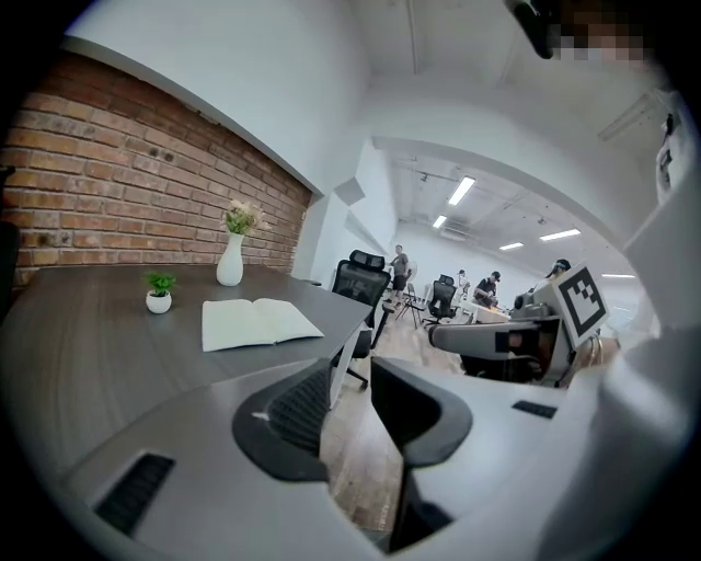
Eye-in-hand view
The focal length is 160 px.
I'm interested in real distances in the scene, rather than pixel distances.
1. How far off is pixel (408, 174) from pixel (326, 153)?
around 8.9 feet
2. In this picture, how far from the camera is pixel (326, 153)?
around 3.5 feet
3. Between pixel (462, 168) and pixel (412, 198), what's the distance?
around 6.2 feet
